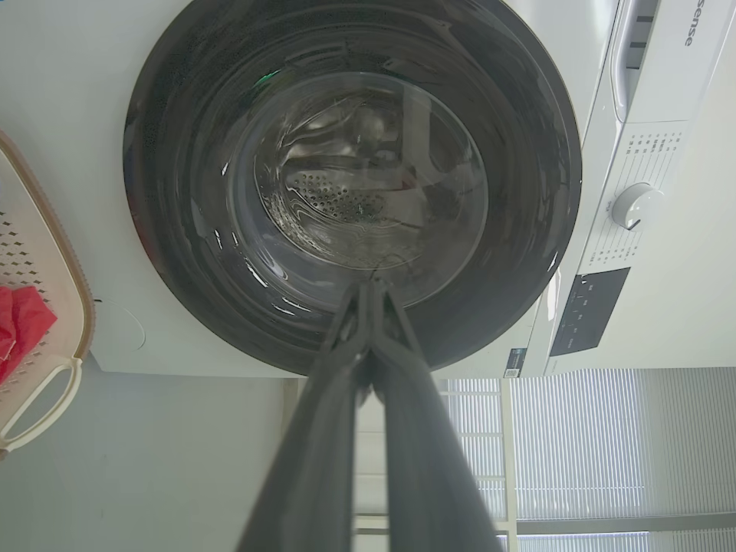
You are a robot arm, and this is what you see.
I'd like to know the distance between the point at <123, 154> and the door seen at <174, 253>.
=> 0.119 m
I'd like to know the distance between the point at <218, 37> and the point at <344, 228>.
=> 0.256 m
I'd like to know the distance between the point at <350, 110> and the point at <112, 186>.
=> 0.300 m
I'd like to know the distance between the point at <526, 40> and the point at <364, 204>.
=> 0.254 m
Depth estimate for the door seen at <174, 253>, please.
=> 0.454 m
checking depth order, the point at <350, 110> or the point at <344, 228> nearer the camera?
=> the point at <350, 110>
